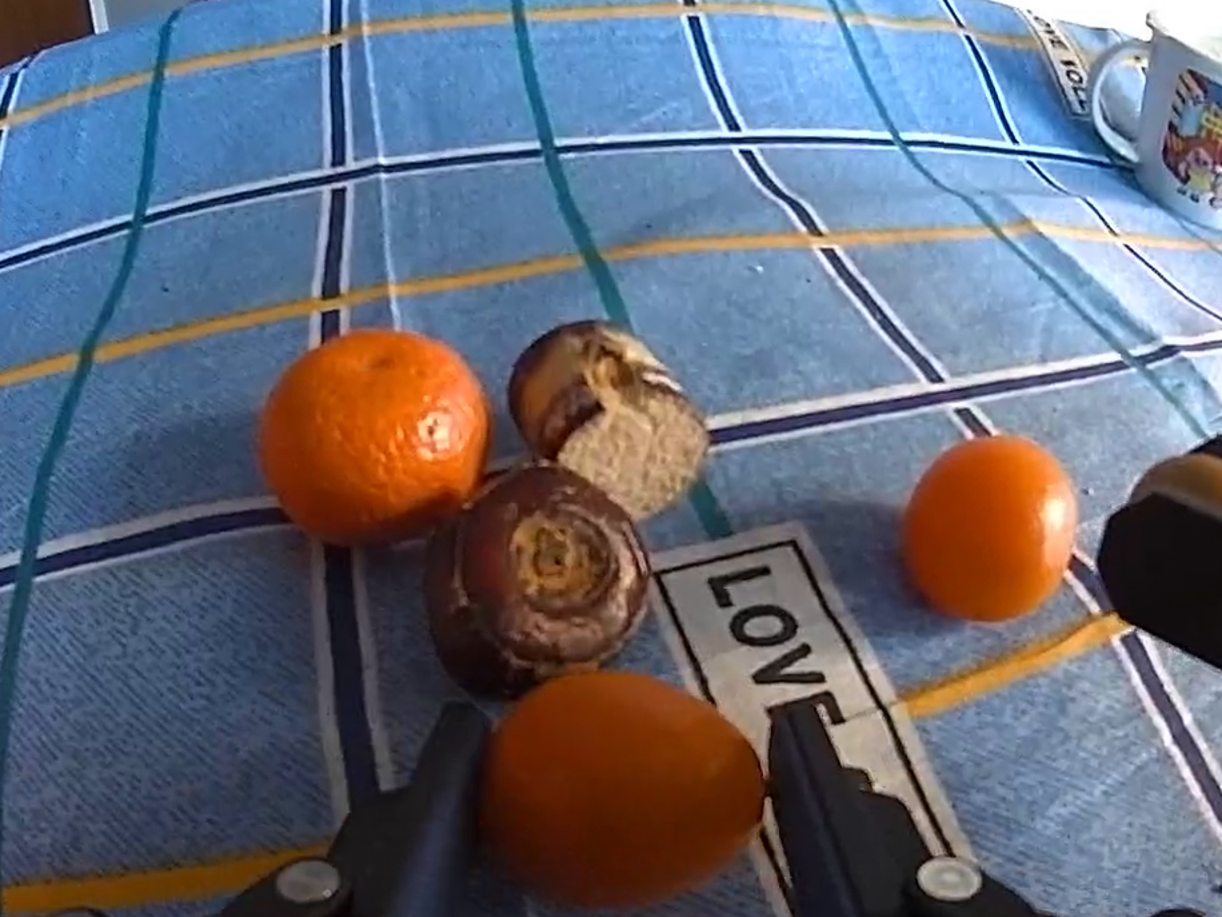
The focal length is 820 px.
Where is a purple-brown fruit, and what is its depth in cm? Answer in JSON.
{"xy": [535, 573], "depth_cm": 13.3}
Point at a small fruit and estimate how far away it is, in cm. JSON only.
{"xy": [618, 789], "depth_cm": 10.0}
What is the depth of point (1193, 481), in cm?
9.2
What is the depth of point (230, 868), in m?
0.11
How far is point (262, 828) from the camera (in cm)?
12.0
